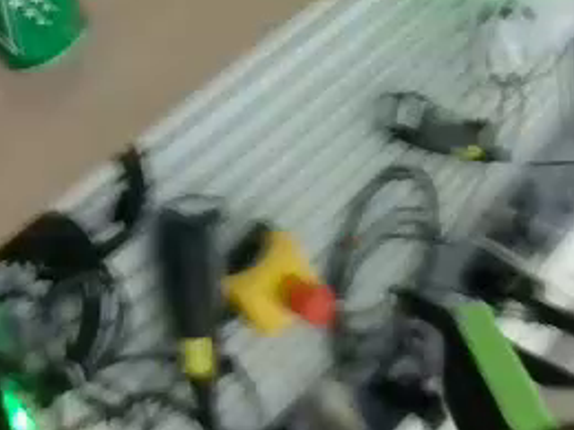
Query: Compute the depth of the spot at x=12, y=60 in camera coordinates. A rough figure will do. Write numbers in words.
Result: forty centimetres
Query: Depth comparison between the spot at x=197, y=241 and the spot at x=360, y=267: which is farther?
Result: the spot at x=360, y=267
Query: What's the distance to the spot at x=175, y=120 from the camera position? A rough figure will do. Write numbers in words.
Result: sixty-eight centimetres
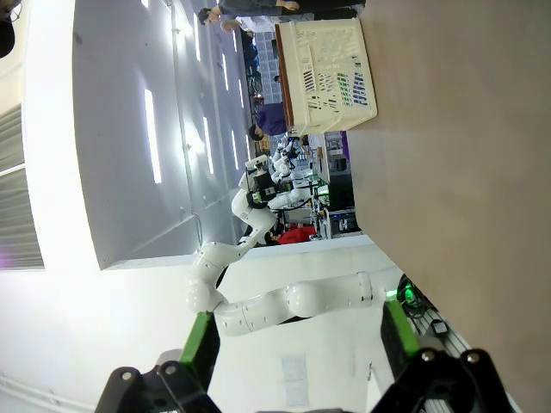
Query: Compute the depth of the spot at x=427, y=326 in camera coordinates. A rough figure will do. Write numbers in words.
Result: sixty-nine centimetres
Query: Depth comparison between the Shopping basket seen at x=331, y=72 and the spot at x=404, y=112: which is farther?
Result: the Shopping basket seen at x=331, y=72
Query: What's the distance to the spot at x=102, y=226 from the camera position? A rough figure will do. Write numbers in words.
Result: two hundred one centimetres
